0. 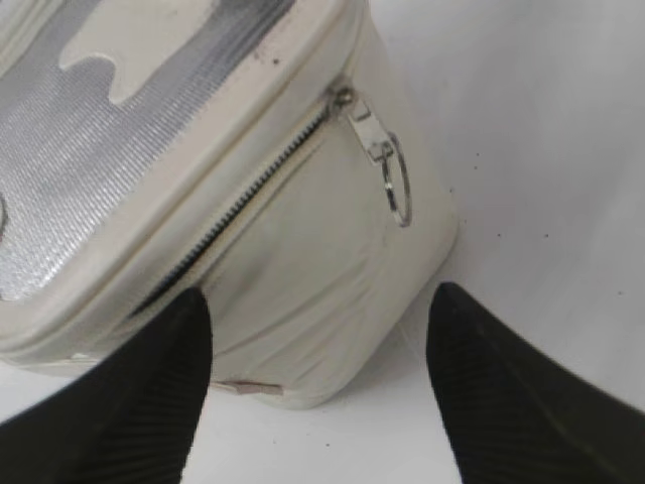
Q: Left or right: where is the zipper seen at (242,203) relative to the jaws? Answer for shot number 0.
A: left
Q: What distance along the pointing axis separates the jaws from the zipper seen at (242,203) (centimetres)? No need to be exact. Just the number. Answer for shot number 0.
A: 1
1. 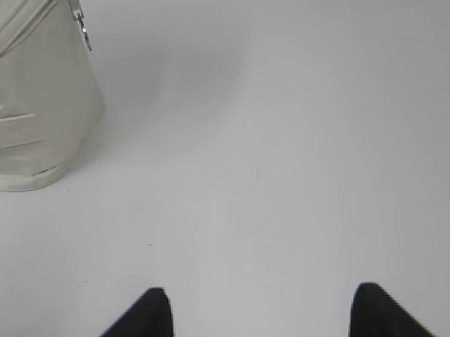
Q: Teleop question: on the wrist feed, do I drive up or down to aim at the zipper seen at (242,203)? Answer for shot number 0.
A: up
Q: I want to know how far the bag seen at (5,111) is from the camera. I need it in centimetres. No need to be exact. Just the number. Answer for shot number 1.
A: 36
